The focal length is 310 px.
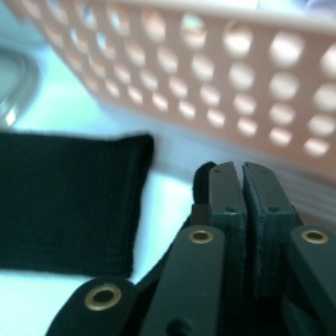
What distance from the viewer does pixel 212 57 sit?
3.93 inches

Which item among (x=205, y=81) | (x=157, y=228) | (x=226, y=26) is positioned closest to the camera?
(x=226, y=26)

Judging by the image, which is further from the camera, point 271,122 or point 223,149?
point 223,149

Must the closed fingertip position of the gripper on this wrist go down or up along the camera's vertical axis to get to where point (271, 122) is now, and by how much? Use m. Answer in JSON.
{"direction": "up", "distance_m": 0.024}

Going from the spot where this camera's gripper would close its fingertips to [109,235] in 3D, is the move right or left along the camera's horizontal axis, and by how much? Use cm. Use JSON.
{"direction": "left", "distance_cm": 5.0}

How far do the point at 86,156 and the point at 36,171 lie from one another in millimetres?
26

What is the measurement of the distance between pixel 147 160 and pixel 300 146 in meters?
0.076

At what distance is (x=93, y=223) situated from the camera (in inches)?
5.76

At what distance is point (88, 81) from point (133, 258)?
0.312 ft

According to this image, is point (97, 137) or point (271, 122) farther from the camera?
point (97, 137)

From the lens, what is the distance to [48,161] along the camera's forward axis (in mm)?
168

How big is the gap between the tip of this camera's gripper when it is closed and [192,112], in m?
0.046

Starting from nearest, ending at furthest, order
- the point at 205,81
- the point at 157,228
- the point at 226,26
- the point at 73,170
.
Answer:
the point at 226,26 → the point at 205,81 → the point at 157,228 → the point at 73,170

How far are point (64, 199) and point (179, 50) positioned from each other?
9.2 centimetres

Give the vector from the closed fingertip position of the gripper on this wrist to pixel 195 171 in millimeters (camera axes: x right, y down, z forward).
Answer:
(-11, -5, 40)

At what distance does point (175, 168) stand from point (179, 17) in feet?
0.256

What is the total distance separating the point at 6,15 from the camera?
210 millimetres

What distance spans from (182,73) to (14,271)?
117 millimetres

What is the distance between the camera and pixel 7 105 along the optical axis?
208 mm

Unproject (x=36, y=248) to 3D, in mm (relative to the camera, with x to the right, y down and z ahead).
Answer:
(-59, 37, 149)

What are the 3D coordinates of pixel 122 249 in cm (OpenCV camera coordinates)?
(-1.9, 3.6, 13.7)

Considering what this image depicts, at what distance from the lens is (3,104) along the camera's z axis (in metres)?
0.210

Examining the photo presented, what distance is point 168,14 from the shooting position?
0.302ft

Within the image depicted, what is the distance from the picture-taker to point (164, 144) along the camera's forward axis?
16.3 cm

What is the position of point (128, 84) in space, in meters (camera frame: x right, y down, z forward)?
(-0.018, -0.039, 0.147)

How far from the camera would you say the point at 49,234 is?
0.491ft

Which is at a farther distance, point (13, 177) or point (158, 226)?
point (13, 177)
